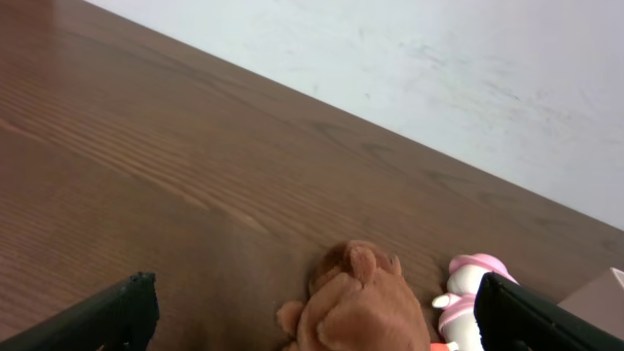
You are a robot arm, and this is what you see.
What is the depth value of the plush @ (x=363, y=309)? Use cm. 18.4 cm.
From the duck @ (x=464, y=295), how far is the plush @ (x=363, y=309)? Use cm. 15.9 cm.
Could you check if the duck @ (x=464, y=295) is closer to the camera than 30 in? Yep.
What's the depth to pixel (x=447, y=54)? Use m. 0.523 m.
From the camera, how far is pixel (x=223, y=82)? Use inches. 20.6 in.
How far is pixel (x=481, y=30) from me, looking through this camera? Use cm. 49.7 cm.
